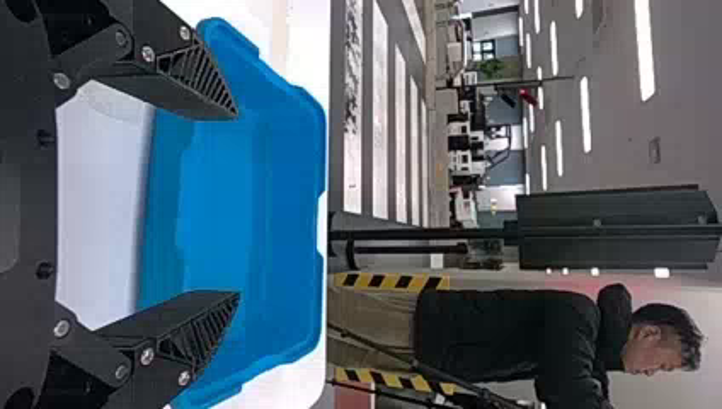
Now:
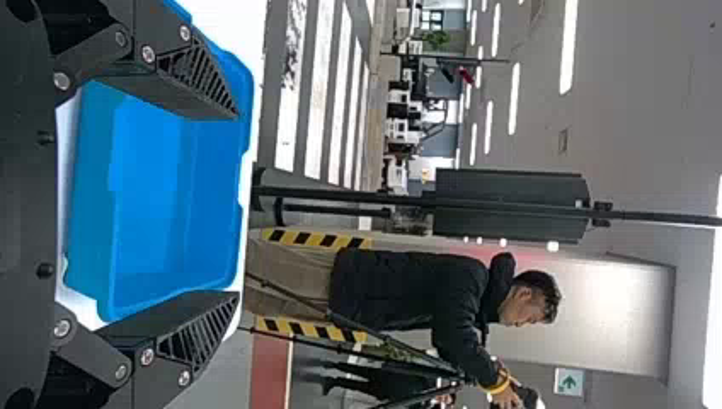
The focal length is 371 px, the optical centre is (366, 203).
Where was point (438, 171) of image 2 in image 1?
[518, 198]
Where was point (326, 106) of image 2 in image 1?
[388, 145]
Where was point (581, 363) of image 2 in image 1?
out of view
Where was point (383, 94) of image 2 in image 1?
[443, 128]
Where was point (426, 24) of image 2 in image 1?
[478, 55]
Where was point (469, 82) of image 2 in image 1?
[532, 104]
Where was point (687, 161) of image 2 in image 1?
out of view
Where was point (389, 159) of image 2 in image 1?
[455, 192]
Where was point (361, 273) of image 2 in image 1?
[447, 317]
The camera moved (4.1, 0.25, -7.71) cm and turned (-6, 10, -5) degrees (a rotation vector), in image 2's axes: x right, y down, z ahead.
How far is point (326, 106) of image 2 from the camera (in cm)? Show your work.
In image 1: (388, 145)
Lens distortion: small
With the camera's turn undone = (388, 145) rotated by (6, -10, 5) degrees = (330, 103)
Shift in x = 330 − 326 = 4 px, too small to triangulate
Depth ≈ 407.7 cm
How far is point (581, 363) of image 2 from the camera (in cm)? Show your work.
In image 1: out of view, so can't triangulate
Depth ≈ 233.1 cm
